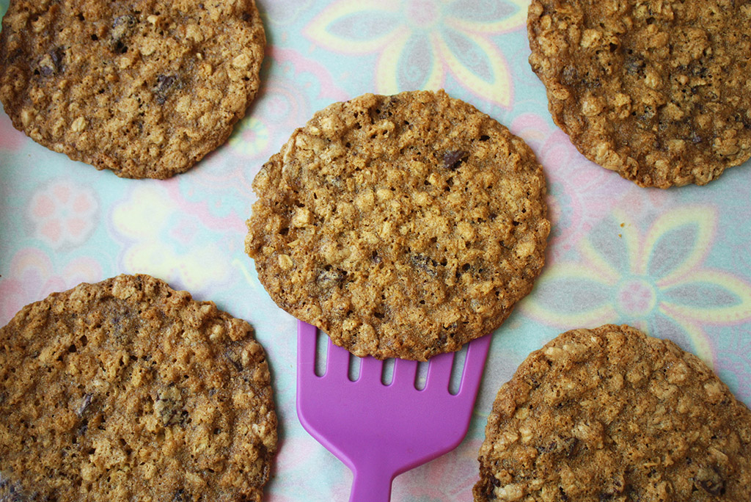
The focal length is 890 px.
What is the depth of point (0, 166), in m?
0.303
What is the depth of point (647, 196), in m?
0.291
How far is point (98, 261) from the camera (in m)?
0.298
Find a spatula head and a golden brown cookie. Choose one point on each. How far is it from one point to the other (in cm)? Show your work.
Spatula head: at (384, 406), depth ≈ 28.2 cm
Golden brown cookie: at (399, 224), depth ≈ 27.8 cm
Gap in the image plane ≈ 5.8 cm
Depth gap = 28.2 − 27.8 = 0.4 cm
Total distance = √(gap in the image plane² + depth gap²) = √(5.8² + 0.4²) = 5.8 cm
